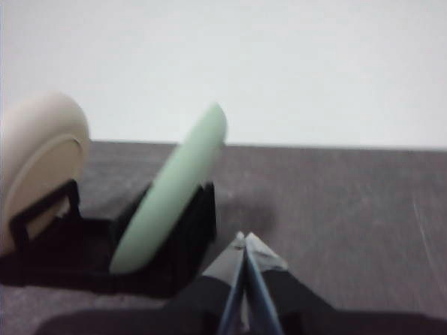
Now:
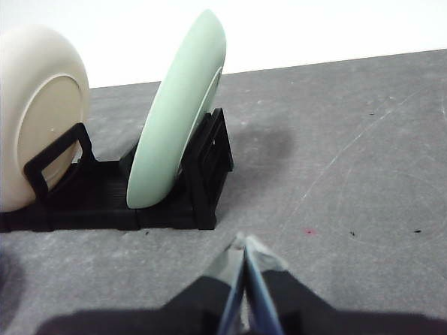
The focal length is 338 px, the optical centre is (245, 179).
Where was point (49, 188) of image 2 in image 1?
[30, 241]
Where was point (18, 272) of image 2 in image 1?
out of view
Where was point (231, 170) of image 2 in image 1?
[213, 241]
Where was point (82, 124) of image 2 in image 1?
[74, 180]
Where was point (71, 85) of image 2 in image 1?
[74, 146]
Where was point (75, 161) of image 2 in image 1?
[59, 215]
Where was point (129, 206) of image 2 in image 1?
[111, 268]
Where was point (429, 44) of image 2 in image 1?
[403, 142]
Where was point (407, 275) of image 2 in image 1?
out of view
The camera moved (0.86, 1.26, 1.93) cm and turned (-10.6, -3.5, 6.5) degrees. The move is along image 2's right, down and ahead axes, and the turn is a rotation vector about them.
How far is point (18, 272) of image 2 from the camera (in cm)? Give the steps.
Same point in image 1: out of view, so can't triangulate
Estimated depth ≈ 31.6 cm
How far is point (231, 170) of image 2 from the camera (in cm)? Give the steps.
Same point in image 1: (213, 241)
Lens distortion: small
With the camera's turn undone = (213, 241) rotated by (10.6, 3.5, -6.5) degrees = (238, 180)
Parallax in y = 180 - 170 = 10 px
Pixels from centre = 180 - 179 = 1 px
Depth = (focal length × move down - pixels from centre × move ahead) / parallax = (338 × 1.26 - 1 × 1.93) / 10 = (425.88 - 1.93) / 10 = 423.95 / 10 = 42.4 cm
